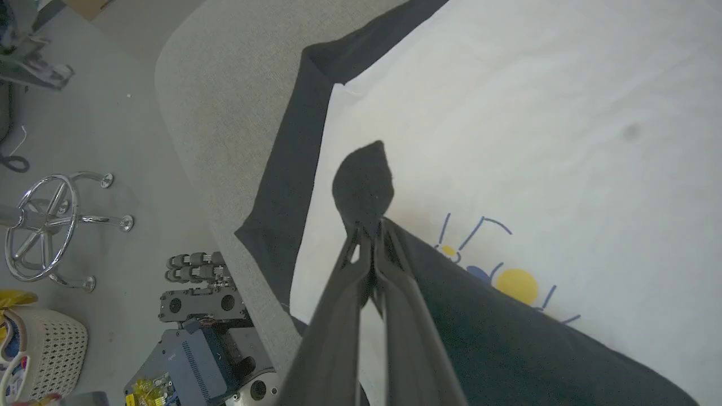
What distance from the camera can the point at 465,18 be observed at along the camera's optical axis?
209 millimetres

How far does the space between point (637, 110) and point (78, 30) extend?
2.063 meters

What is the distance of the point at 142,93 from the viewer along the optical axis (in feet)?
3.264

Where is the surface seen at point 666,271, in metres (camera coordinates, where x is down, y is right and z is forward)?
(0.036, 0.156, 0.134)

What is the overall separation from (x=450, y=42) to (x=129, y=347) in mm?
1022

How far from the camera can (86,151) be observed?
0.990m

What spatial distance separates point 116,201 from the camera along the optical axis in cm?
88.1

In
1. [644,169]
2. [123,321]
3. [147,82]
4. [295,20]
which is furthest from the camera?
[147,82]

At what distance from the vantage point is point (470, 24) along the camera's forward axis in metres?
0.206

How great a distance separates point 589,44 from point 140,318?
1049 mm

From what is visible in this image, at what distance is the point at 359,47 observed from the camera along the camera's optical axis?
0.224m

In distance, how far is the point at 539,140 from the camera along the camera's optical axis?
169mm

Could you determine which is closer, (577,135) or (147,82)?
(577,135)

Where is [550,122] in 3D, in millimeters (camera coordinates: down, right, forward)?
(-50, 119, 170)

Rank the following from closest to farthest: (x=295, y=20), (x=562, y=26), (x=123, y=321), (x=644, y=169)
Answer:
(x=644, y=169), (x=562, y=26), (x=295, y=20), (x=123, y=321)

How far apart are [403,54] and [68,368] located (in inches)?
46.88

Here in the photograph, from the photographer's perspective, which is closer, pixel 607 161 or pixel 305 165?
pixel 607 161

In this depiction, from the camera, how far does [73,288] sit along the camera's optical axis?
0.837m

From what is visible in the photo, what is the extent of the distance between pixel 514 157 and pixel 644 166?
69mm

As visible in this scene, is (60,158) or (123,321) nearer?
(123,321)

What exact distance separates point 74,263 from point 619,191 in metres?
1.313

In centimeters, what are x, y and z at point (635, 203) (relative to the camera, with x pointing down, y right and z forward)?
(0.1, 15.2, 14.7)

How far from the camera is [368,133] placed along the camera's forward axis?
8.09 inches
